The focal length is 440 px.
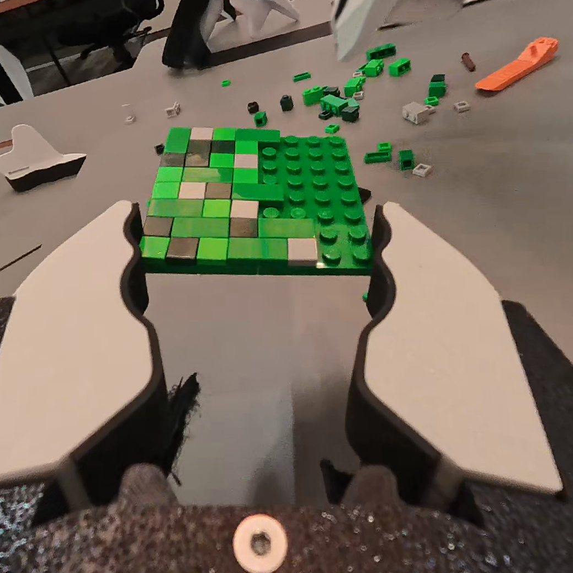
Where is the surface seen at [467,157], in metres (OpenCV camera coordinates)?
(0.107, -0.079, 0.266)

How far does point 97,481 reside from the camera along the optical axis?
0.225ft

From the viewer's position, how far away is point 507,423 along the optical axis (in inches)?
2.84

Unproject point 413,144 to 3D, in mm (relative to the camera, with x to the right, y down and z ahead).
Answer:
(81, -94, 285)

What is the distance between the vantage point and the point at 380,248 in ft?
0.368

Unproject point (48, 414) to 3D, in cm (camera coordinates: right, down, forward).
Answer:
(-3.6, 1.9, 6.8)

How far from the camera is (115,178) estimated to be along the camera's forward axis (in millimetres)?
344

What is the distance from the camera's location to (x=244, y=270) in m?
0.118

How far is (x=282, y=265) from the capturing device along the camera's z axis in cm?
11.8

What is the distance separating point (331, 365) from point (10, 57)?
2.737 m

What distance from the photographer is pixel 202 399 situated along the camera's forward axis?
0.193m

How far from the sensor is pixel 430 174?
0.262 metres

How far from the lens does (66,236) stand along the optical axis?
30.0 centimetres
